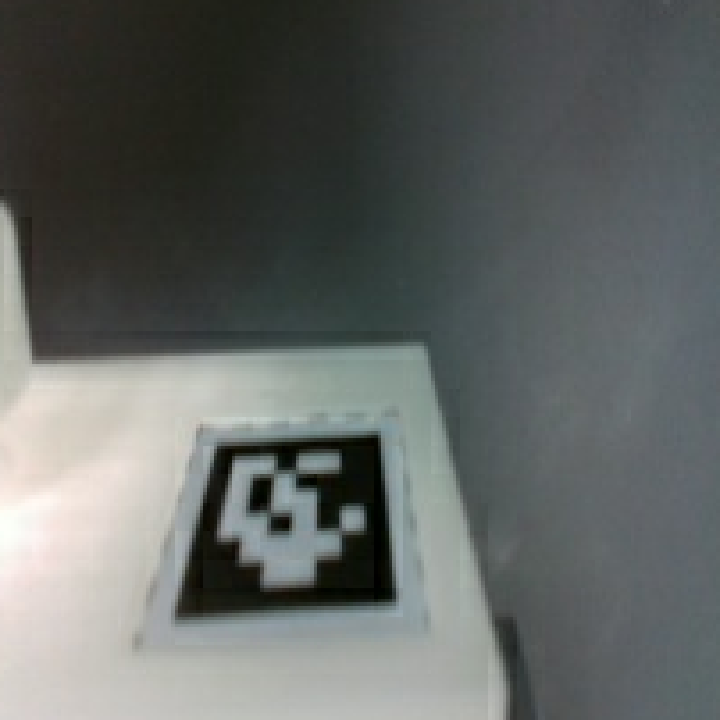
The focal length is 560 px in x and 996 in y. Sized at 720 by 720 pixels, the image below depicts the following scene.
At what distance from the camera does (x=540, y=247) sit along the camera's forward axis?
157 mm

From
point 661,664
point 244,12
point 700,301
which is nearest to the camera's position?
point 244,12

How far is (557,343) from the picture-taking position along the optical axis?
0.535ft

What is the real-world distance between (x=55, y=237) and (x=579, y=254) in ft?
0.46

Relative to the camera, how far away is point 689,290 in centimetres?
16.3

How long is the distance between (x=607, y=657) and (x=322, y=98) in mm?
137

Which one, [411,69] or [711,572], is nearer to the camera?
[411,69]

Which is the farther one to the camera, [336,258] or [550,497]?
[550,497]

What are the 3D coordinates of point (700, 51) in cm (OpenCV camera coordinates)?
(9.0, -4.6, 15.0)

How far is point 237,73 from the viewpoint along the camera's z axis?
0.14 m

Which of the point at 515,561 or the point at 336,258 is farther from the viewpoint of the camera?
the point at 515,561

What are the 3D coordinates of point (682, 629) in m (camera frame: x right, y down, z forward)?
(0.106, 0.050, 0.188)

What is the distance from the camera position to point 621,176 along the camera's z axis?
0.15 metres

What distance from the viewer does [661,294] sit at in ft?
0.53

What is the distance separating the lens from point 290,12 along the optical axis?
0.14m

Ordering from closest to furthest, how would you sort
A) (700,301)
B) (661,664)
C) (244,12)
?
(244,12), (700,301), (661,664)

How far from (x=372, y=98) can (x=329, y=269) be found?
28mm

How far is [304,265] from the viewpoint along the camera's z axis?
5.98 inches

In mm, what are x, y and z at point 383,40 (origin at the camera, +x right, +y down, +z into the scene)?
(6, -45, 142)

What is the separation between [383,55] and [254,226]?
42mm

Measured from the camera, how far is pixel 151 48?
0.14 metres
